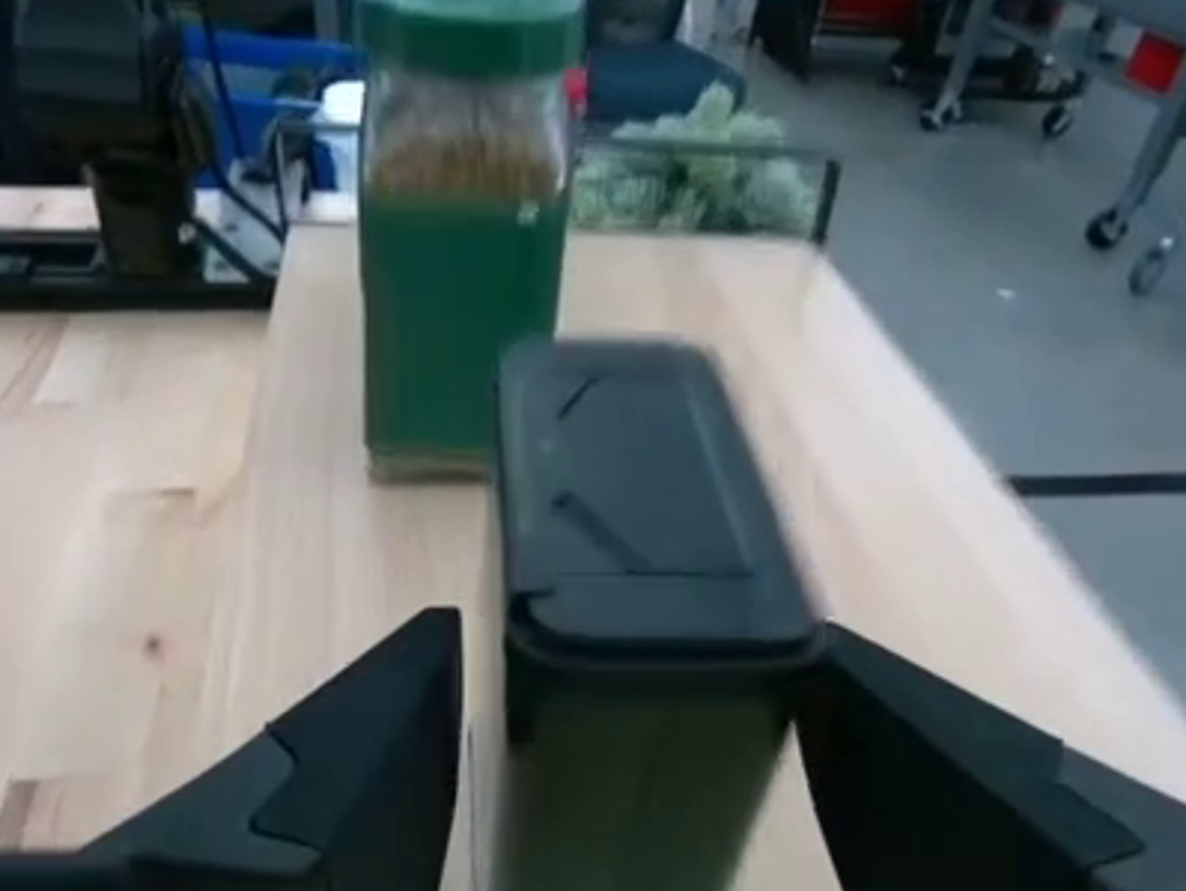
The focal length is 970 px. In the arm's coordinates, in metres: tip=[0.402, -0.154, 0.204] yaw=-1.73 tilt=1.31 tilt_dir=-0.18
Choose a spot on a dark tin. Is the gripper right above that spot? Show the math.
Dark tin: at (645, 546)
Where the gripper would land: (636, 654)
Gap right in the image ≈ -0.002 m
Gap up in the image ≈ -0.001 m
Image right, in the arm's axes = (cos(yaw), sin(yaw)) = (cos(-1.73), sin(-1.73)) = (-0.159, -0.987)
Image up, in the arm's axes = (-sin(yaw), cos(yaw)) = (0.987, -0.159)
Move = gap right * image right + gap up * image up = -0.002 * (-0.159, -0.987) + (-0.001) * (0.987, -0.159) = (-0.001, 0.002) m
Target = tip + move = (0.402, -0.154) + (-0.001, 0.002) = (0.401, -0.152) m
Distance to move = sqrt((-0.001)^2 + 0.002^2) = 0.002 m
Lined up (within 0.02 m)? 0.002 < 0.02, so yes
